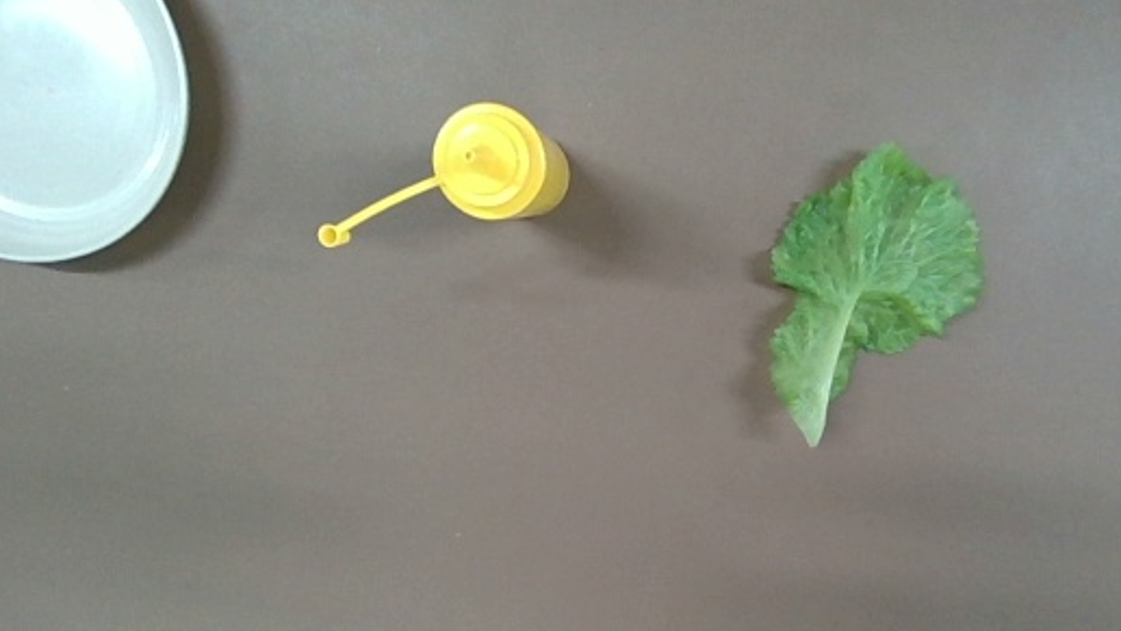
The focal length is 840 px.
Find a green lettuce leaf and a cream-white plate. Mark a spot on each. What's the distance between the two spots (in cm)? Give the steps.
Green lettuce leaf: pixel (872, 278), depth ≈ 48.6 cm
Cream-white plate: pixel (48, 83), depth ≈ 46.9 cm
Offset in the image plane ≈ 48.0 cm
Depth offset = 48.6 - 46.9 = 1.7 cm
Straight-line distance = √(offset in the image plane² + depth offset²) = √(48.0² + 1.7²) = 48.0 cm
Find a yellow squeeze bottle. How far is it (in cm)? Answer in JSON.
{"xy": [499, 161], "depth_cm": 34.4}
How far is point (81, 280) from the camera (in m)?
0.503
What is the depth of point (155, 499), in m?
0.539
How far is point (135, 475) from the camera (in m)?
0.534
